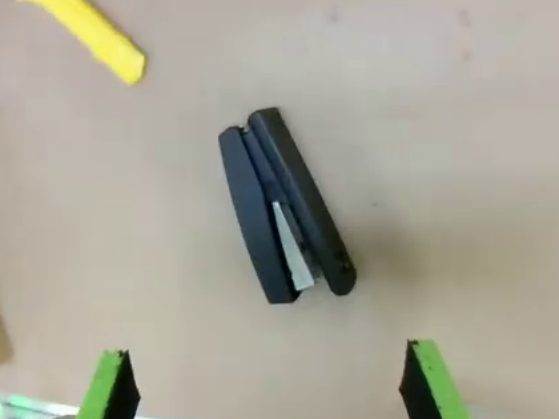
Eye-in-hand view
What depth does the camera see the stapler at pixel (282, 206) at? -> Somewhere near 28.9 centimeters.
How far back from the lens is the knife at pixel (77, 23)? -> 30.7 centimeters from the camera.
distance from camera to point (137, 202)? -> Close to 33.8 centimeters.
